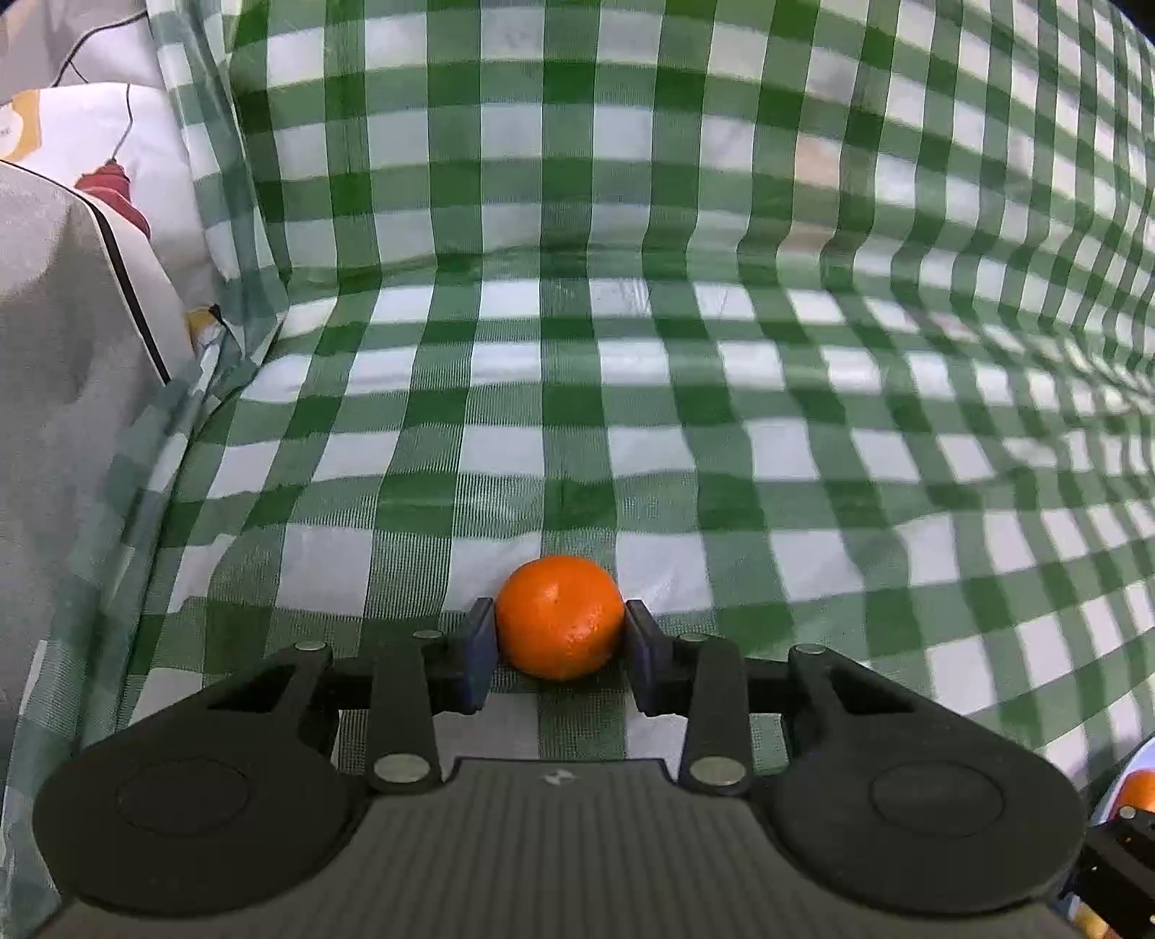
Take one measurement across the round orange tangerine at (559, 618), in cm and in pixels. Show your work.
Physical size ~ 3.7 cm
Opposite edges: (557, 555), (562, 682)
Size in pixels = sqrt((562 - 557)**2 + (682 - 555)**2) = 127 px
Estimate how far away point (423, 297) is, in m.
0.294
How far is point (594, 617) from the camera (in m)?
0.141
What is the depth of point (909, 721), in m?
0.062
